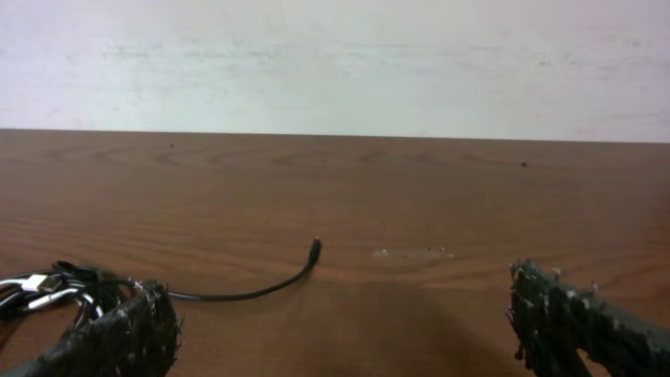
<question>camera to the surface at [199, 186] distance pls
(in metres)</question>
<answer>0.469 meters or so.</answer>
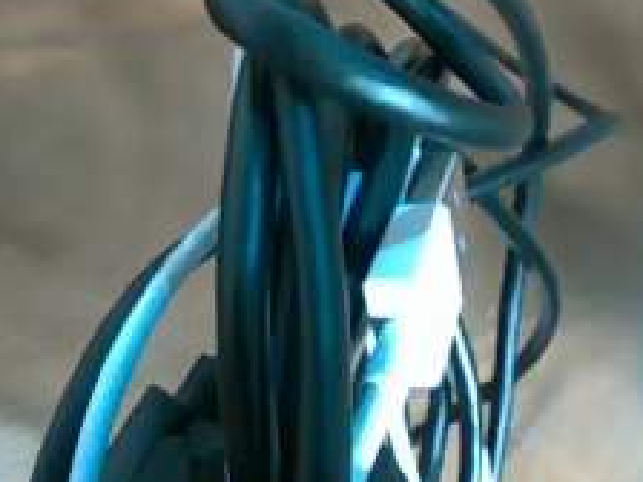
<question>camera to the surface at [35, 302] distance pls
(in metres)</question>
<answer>0.292 meters or so.</answer>
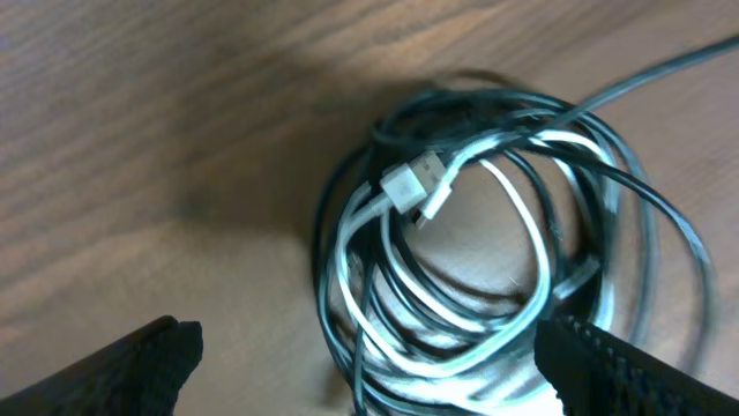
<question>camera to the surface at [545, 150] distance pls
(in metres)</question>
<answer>0.168 meters or so.</answer>
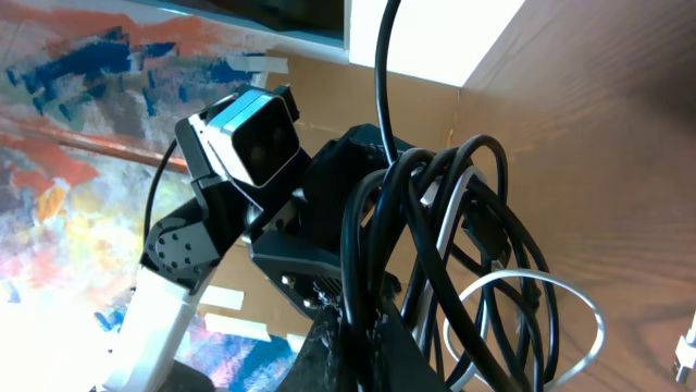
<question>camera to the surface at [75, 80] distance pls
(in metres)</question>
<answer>1.030 meters or so.</answer>
